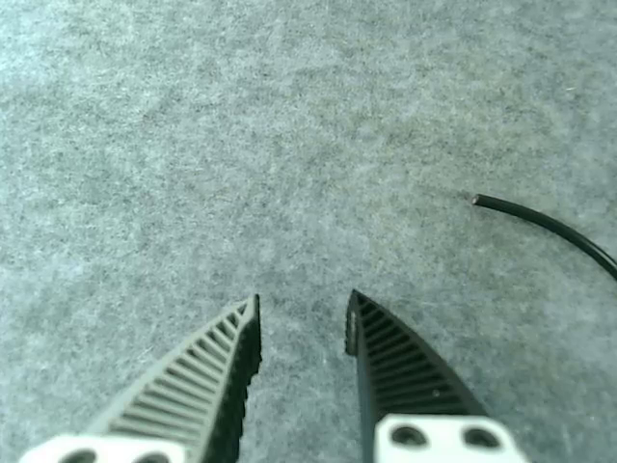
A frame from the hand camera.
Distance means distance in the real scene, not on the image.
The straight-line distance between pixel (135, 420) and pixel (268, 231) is 9 cm.
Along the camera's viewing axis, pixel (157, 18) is 19 cm out.
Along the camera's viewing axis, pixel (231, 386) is 9 cm out.
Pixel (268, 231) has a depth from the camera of 16 cm.
